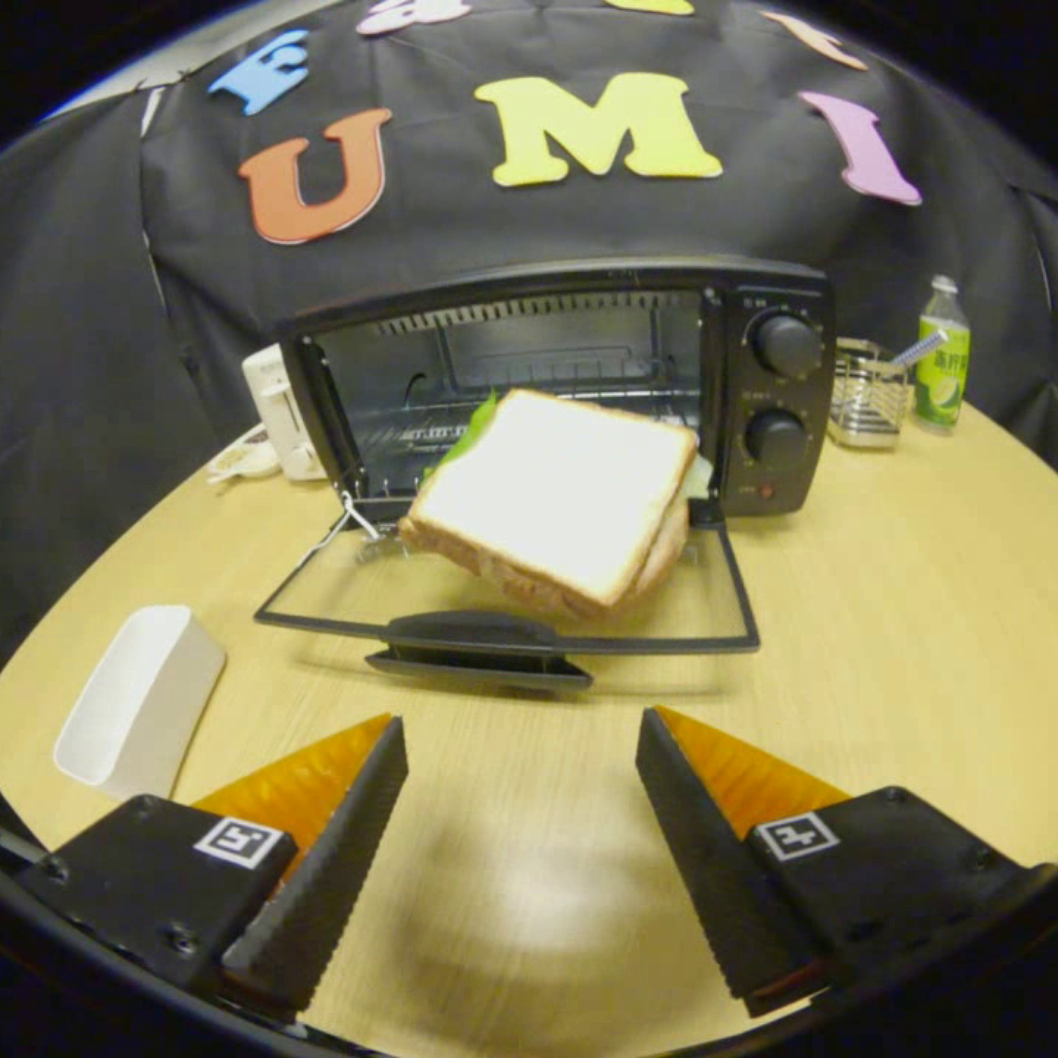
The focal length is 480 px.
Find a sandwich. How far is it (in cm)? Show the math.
Pixel: (548, 504)
Opposite edges: (431, 473), (686, 537)
Apparent size = √((686 − 431)² + (537 − 473)²) = 263 px
Real size ≈ 11.3 cm
Depth = focal length × real size ÷ apparent size = 480 × 11.3 ÷ 263 = 20.6 cm
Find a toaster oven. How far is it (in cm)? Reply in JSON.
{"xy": [431, 347], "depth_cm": 42.5}
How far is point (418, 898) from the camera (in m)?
0.133
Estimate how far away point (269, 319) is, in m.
0.681
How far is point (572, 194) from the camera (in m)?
0.509
